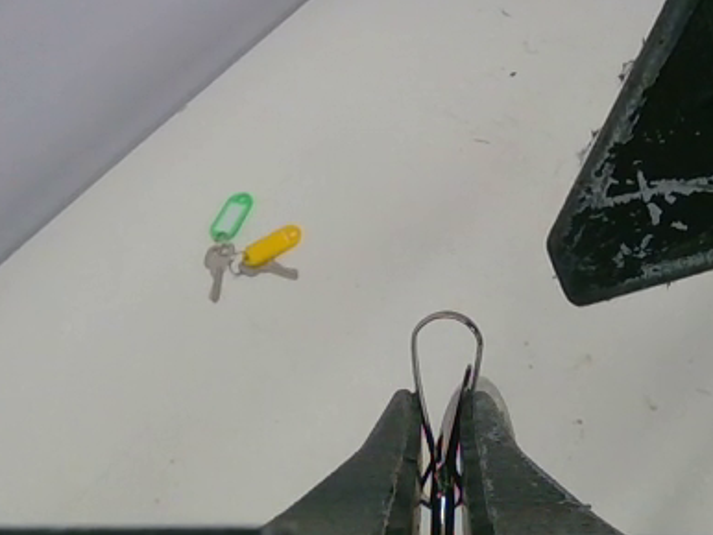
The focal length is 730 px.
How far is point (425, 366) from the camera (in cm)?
46.9
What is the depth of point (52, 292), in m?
0.590
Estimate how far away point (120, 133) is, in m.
0.666
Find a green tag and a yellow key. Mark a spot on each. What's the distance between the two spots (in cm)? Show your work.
Green tag: pixel (229, 218), depth: about 58.1 cm
Yellow key: pixel (266, 249), depth: about 55.1 cm
Gap across the image: about 4.7 cm
Depth gap = 58.1 - 55.1 = 3.0 cm
Straight-line distance = sqrt(gap across the image^2 + depth gap^2) = sqrt(4.7^2 + 3.0^2) = 5.6 cm
